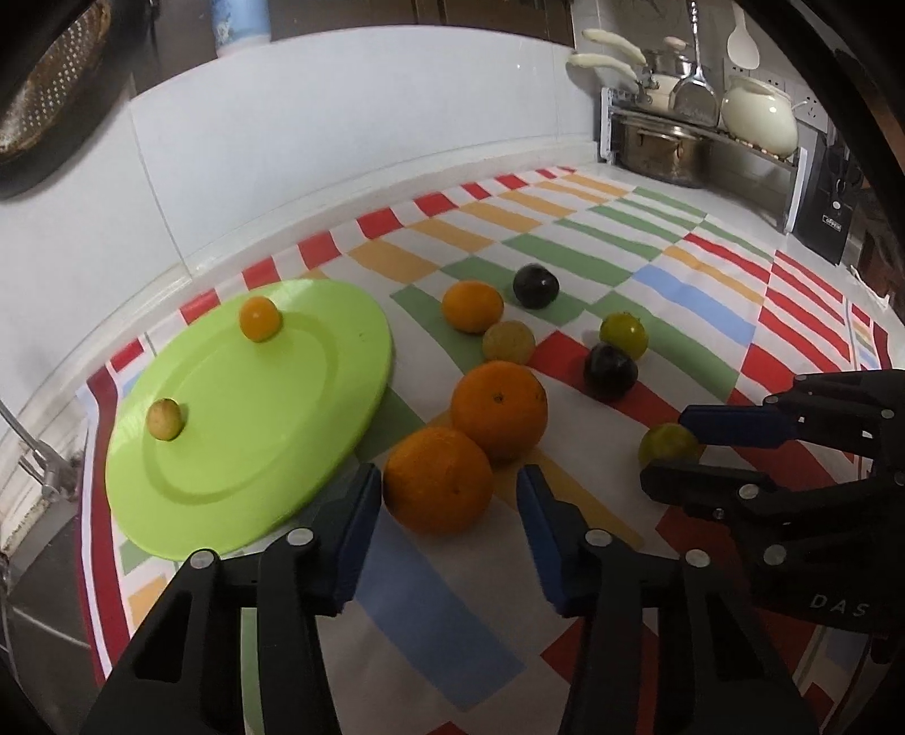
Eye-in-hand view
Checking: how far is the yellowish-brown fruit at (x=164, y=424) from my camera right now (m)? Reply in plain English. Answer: Close to 0.160 meters.
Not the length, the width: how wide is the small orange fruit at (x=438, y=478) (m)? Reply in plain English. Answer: 0.038 meters or so.
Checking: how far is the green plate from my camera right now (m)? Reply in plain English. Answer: About 0.175 meters.
